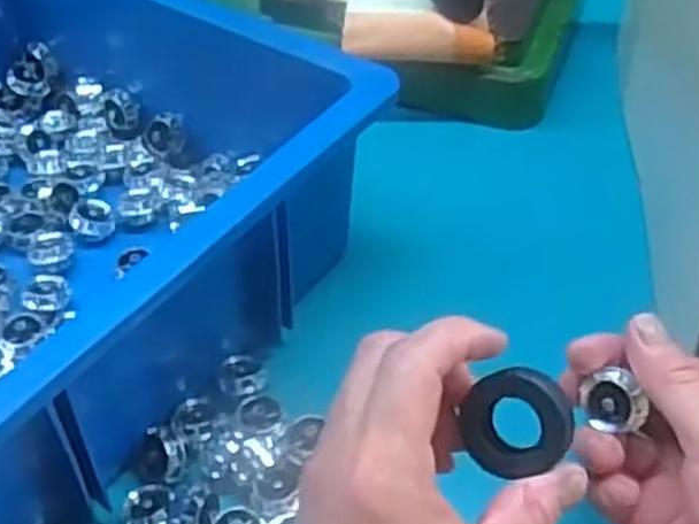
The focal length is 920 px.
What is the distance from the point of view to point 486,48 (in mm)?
571

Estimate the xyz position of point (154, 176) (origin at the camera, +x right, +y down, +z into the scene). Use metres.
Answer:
(-0.115, -0.050, 0.538)

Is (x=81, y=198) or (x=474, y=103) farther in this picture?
(x=474, y=103)

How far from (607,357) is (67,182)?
1.044 ft

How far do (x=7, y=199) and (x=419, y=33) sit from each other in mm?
266

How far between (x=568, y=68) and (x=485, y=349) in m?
0.41

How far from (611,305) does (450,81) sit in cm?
18.5

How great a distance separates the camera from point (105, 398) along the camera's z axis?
39.6 cm

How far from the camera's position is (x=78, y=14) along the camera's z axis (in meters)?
0.57

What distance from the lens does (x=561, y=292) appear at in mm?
497

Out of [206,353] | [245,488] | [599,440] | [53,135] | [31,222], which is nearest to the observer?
[599,440]

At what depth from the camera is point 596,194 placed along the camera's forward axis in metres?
0.56

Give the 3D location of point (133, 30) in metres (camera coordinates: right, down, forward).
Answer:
(-0.128, -0.137, 0.542)

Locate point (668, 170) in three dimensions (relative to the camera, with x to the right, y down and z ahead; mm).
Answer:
(176, -50, 524)

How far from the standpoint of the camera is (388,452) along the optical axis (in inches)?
10.97

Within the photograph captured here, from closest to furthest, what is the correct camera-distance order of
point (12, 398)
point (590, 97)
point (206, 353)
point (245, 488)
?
point (12, 398) → point (245, 488) → point (206, 353) → point (590, 97)

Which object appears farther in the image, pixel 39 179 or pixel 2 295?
pixel 39 179

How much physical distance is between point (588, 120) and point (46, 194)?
13.74 inches

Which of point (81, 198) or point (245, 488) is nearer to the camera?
point (245, 488)

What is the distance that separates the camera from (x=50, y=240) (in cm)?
49.2

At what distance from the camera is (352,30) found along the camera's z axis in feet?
1.90

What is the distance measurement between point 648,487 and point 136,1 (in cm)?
37.3

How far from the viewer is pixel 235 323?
0.45 m
